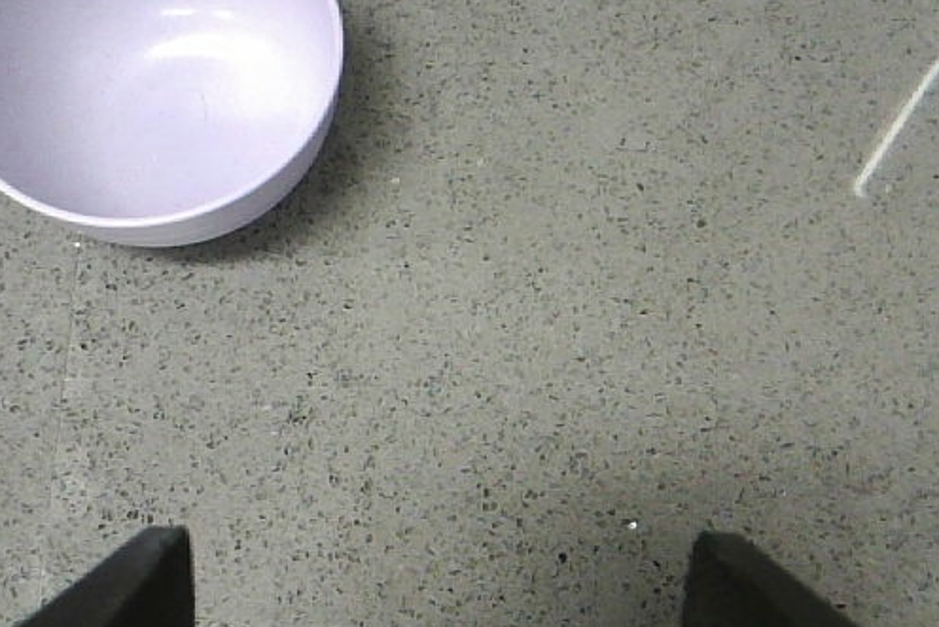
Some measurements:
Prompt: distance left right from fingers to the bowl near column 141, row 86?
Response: left: 11.6 cm

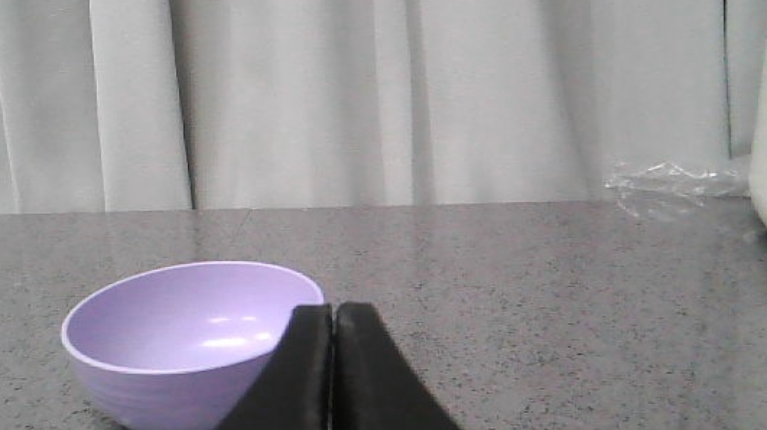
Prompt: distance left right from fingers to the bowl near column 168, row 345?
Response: left: 9.4 cm

